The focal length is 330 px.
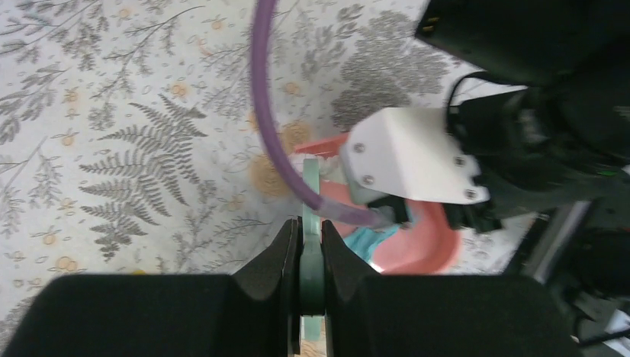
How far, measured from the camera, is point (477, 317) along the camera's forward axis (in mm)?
32

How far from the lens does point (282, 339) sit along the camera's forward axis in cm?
7.8

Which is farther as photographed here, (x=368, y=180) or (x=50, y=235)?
(x=50, y=235)

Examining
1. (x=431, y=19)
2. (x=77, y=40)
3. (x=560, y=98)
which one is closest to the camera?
(x=431, y=19)

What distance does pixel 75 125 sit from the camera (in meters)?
0.30

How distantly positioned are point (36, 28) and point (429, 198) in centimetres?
38.3

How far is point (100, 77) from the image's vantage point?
30.8 cm

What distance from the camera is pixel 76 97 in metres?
0.30

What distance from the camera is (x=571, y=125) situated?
137mm

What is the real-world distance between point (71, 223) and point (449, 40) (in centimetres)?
32.4

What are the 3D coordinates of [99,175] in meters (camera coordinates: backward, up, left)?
(-0.294, 0.003, 0.195)

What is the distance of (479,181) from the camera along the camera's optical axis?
18.8cm

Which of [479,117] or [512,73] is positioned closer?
[512,73]

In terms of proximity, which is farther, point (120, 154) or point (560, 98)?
point (120, 154)

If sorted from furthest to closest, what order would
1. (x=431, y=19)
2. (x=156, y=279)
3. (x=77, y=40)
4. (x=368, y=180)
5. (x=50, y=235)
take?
(x=77, y=40), (x=50, y=235), (x=368, y=180), (x=431, y=19), (x=156, y=279)

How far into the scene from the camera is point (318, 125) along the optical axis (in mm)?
325

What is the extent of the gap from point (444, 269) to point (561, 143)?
0.528 feet

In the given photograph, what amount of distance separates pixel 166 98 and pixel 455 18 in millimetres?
277

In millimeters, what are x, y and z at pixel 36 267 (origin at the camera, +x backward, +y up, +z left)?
(-277, -76, 238)

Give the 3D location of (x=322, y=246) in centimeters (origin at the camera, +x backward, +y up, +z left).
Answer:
(-11.9, -2.5, -0.3)

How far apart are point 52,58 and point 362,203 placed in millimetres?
322

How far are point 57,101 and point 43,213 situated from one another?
0.10 meters

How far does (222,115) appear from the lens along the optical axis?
0.32 m
